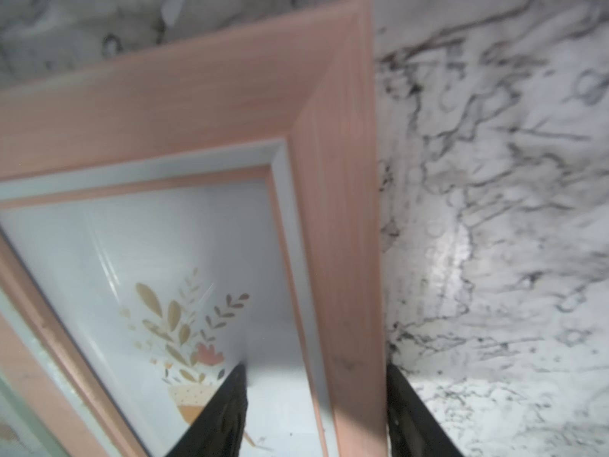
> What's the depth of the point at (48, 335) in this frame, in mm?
I'd estimate 100 mm.
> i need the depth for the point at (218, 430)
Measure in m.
About 0.067 m.
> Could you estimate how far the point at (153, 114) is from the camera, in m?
Close to 0.061 m.
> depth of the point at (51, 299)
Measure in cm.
Looks like 9.7 cm.
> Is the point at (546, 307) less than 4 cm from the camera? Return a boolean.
False
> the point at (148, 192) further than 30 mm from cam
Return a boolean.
True
